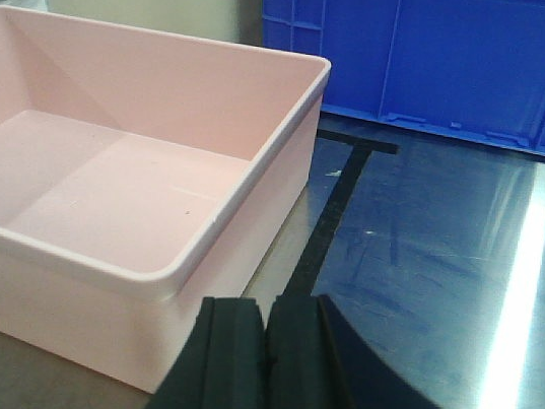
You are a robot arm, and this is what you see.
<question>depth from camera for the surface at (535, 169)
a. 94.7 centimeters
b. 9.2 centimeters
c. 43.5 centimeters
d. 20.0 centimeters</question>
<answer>c</answer>
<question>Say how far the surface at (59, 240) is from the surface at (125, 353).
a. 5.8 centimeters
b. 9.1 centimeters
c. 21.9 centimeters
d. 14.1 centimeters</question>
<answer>d</answer>
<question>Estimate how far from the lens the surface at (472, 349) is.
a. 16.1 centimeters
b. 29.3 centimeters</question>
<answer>b</answer>
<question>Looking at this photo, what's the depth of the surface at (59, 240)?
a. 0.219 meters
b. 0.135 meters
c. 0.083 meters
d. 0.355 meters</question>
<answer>d</answer>
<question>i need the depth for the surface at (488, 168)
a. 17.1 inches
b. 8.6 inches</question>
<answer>a</answer>
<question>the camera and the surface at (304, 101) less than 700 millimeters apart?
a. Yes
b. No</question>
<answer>a</answer>
